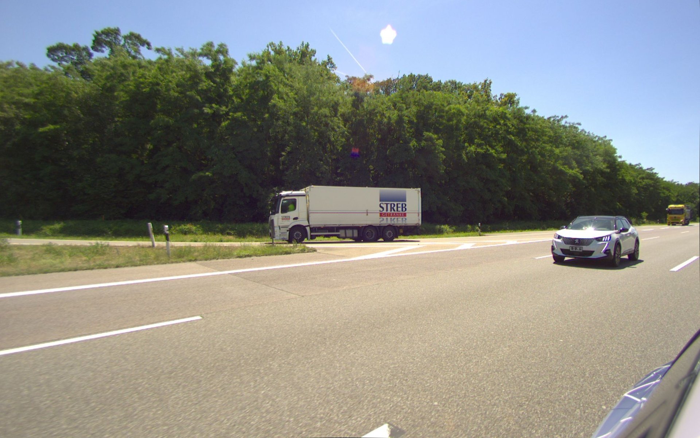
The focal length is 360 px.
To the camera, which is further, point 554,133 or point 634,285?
point 554,133

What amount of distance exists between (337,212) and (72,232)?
20.2 m

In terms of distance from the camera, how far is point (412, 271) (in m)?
9.45

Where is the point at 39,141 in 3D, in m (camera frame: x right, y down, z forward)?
(-29.19, -6.79, 34.59)

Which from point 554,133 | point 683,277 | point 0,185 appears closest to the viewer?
point 683,277

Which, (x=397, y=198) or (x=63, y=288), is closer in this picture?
(x=63, y=288)

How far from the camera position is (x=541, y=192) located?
53.4 metres

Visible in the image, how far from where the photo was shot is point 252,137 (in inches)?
1253

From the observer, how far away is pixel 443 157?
38.4 m

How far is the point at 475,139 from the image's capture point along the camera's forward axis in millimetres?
43081

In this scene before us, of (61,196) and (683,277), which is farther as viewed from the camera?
(61,196)

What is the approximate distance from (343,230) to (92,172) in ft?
78.9

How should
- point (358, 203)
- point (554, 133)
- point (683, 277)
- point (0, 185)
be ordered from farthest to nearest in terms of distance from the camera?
point (554, 133), point (0, 185), point (358, 203), point (683, 277)

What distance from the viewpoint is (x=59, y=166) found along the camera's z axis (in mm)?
33323

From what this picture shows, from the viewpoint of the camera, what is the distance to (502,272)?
940 cm

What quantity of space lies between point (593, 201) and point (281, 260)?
6728 centimetres

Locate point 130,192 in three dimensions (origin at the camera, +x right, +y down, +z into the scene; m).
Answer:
(-18.77, -1.88, 31.67)

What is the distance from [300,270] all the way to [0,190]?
36.1 m

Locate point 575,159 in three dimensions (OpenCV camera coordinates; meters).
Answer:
(36.27, -8.33, 56.95)

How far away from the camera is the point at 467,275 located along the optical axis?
29.2ft

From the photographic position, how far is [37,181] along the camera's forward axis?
3183cm

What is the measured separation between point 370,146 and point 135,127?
21.6m

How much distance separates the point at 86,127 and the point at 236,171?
13917 millimetres
